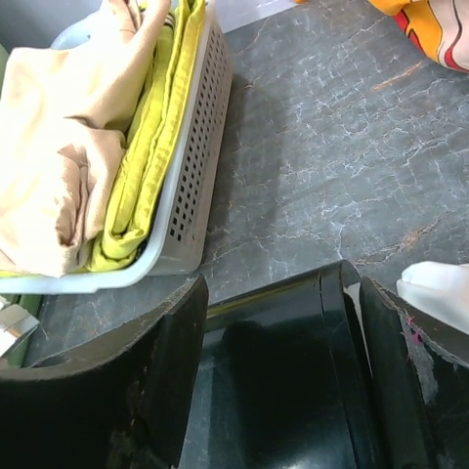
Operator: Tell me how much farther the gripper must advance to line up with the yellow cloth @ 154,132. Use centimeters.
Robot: 19.1
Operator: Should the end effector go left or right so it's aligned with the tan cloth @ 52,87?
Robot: left
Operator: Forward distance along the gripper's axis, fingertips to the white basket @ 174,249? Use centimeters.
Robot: 12.3
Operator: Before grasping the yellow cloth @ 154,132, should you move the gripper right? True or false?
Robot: False.
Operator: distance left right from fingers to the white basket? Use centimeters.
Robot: 9.5 to the left
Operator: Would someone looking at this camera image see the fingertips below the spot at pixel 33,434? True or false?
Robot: False.
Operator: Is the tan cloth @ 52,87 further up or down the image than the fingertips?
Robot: Up.
